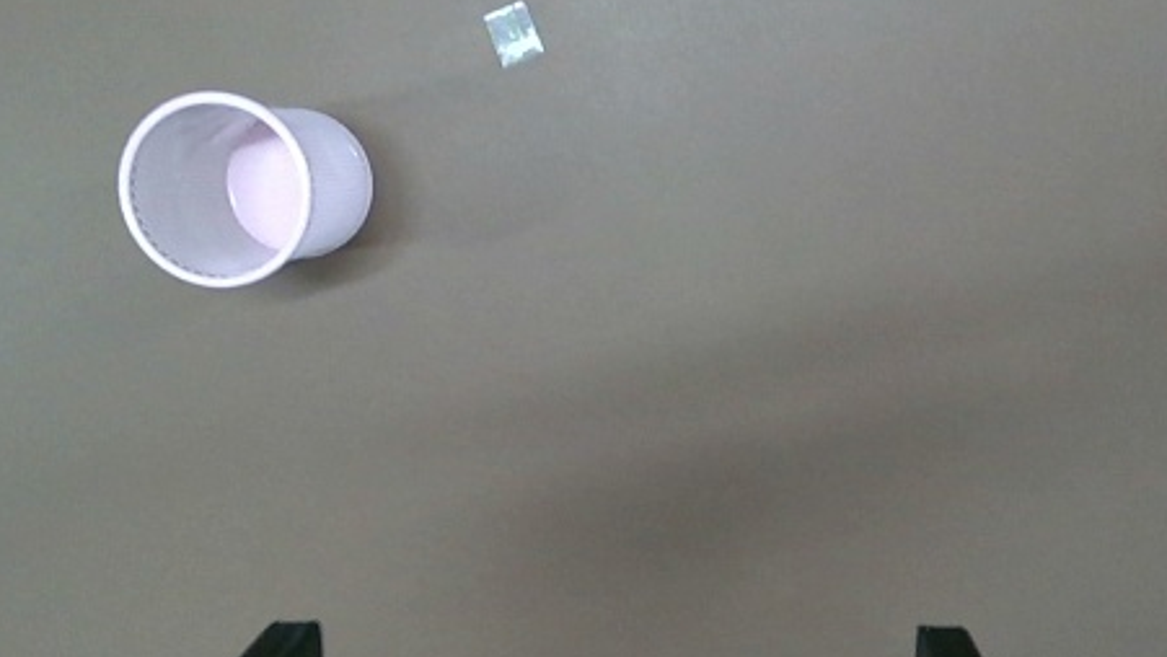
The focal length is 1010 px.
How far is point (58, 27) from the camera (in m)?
0.54
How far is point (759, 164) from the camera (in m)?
0.55
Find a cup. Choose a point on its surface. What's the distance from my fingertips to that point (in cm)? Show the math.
Where the fingertips would meet: pixel (623, 648), depth ≈ 16.4 cm
Cup: pixel (239, 187), depth ≈ 53.5 cm
Ahead = object depth - fingertip depth = 53.5 - 16.4 = 37.1 cm
Right of the fingertips ≈ -22.9 cm
Down from the fingertips ≈ -10.6 cm
Straight-line distance = √(ahead² + right² + down²) = √(37.1² + (-22.9)² + (-10.6)²) = 44.9 cm
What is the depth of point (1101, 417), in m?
0.56
